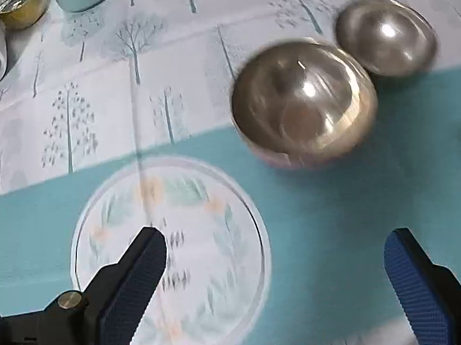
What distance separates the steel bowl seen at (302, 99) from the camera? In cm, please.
30.9
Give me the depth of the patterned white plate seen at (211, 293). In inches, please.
10.7
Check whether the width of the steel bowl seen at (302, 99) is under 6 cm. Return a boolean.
false
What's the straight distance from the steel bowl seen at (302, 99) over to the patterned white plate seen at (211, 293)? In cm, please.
19.5
